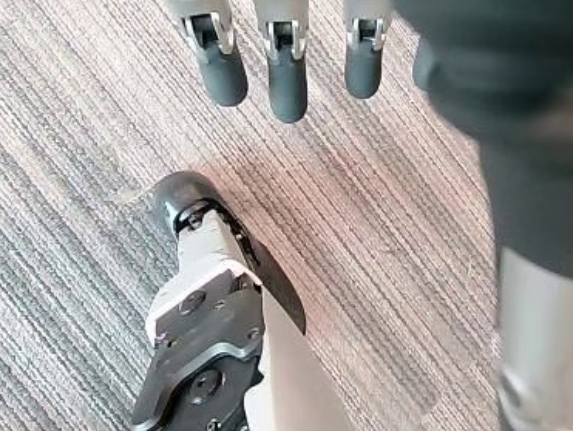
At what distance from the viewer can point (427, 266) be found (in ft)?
1.610

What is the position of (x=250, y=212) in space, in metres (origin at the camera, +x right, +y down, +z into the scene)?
(-0.036, -0.004, 0.474)

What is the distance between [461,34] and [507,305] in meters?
0.037

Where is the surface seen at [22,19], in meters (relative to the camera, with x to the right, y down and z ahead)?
(-0.261, -0.196, 0.468)

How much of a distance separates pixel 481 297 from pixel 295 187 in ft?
0.765

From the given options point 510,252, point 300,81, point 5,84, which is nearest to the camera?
point 510,252

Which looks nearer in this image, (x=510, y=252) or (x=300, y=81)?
(x=510, y=252)

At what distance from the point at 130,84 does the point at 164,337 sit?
0.310 meters

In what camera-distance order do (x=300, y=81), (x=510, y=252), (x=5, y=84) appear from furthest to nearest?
1. (x=5, y=84)
2. (x=300, y=81)
3. (x=510, y=252)

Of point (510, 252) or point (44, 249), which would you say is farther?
point (44, 249)

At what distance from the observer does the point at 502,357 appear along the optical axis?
6.9 cm

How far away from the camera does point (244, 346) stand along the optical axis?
202mm

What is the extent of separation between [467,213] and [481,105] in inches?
19.08

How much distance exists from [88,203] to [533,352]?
0.472m

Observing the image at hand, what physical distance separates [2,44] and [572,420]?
0.548 meters

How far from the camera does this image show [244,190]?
47.5 cm

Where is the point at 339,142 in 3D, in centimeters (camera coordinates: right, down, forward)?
(5.5, -7.7, 48.5)

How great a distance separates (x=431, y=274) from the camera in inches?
19.33

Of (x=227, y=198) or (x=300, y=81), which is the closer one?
(x=300, y=81)

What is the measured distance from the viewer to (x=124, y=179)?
0.476 m

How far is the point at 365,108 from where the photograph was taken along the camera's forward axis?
0.491 meters

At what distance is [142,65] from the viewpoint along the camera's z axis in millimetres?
480

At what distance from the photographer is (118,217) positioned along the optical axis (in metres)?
0.476
